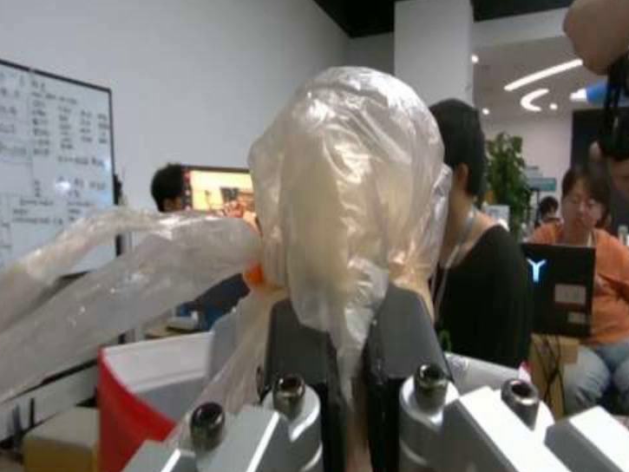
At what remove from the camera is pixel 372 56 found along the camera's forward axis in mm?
5905

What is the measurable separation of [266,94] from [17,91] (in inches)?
104.67

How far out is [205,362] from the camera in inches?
16.60

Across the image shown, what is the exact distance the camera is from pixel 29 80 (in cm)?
223.2

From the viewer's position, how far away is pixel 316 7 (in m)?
5.550

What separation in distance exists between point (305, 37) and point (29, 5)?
11.338 feet

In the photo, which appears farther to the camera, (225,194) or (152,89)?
(152,89)

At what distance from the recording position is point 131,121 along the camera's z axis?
9.730ft

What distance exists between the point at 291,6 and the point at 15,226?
3.666 meters

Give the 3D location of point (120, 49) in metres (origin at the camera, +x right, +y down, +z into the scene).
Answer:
(-1.324, -0.946, 2.861)

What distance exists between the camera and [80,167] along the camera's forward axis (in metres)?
2.523

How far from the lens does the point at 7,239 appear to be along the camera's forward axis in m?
2.139

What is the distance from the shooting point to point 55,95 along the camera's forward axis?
2.366m

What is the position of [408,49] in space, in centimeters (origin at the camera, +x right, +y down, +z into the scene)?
(114.3, -171.3, 530.8)

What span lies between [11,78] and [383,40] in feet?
15.387

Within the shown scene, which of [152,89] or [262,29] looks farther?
[262,29]

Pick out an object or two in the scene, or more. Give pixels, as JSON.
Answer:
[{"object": "clear bag", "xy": [349, 191]}]
